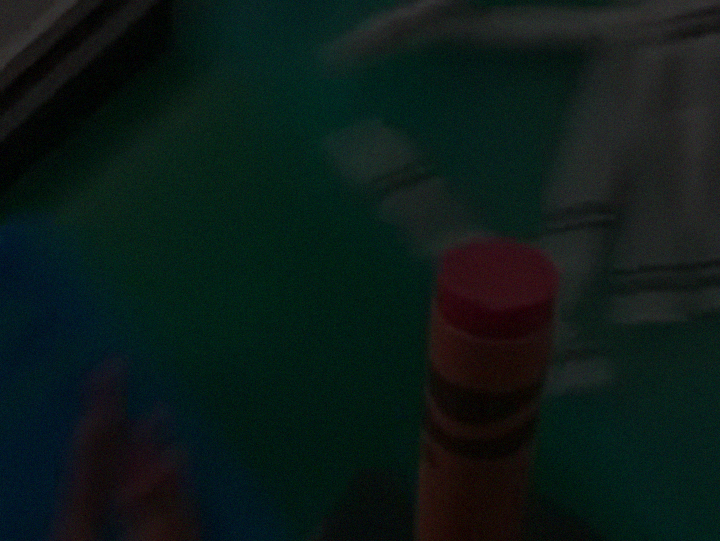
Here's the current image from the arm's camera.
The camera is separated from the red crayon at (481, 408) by 0.071 m.
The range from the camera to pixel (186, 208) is 0.278 m.
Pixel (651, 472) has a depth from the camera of 0.227 m.
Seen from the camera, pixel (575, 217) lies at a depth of 0.240 m.
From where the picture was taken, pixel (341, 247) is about 0.262 m away.
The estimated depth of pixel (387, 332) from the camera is 0.252 m.
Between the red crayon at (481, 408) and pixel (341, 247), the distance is 0.192 m.
